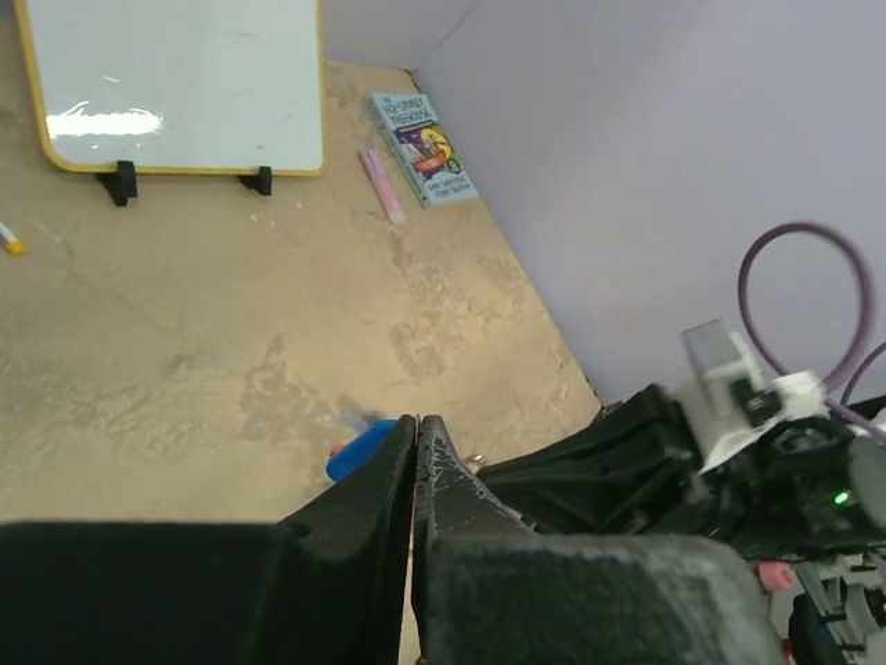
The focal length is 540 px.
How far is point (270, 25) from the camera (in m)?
0.563
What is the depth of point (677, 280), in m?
0.887
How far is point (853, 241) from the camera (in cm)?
74.6
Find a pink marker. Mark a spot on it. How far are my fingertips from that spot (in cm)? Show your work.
Where the fingertips would meet: pixel (420, 428), depth ≈ 14.8 cm
Pink marker: pixel (370, 158), depth ≈ 76.0 cm
Forward = object depth − fingertip depth = 76.0 − 14.8 = 61.2 cm
Right of the fingertips ≈ -10.5 cm
Down from the fingertips ≈ -27.7 cm
Straight-line distance = √(forward² + right² + down²) = √(61.2² + (-10.5)² + (-27.7)²) = 68.0 cm
